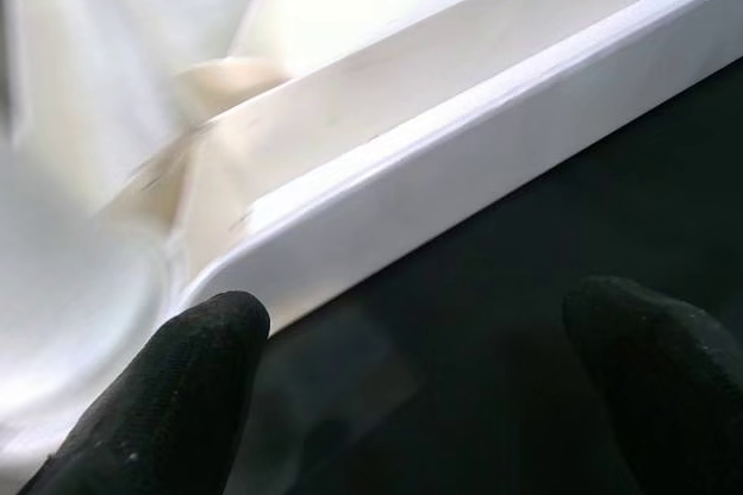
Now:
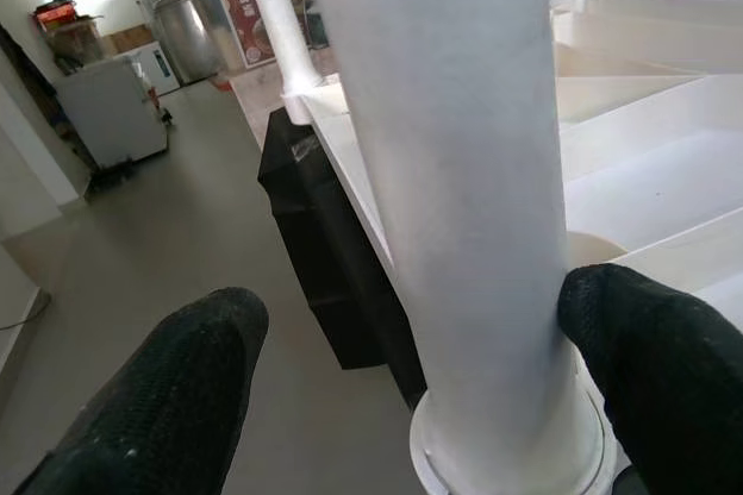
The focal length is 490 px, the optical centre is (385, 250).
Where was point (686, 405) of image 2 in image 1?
on the gripper
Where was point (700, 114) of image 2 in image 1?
out of view
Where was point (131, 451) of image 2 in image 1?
on the gripper
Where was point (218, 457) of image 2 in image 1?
on the gripper
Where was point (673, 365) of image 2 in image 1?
on the gripper
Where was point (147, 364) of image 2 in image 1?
on the gripper
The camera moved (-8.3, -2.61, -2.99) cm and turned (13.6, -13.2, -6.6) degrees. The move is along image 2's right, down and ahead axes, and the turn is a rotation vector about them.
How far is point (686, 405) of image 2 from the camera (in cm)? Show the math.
Same point in image 1: it moves with the camera, so can't triangulate
Depth ≈ 6.6 cm
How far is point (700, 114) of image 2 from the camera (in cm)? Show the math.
Same point in image 1: out of view, so can't triangulate
Depth ≈ 29.0 cm
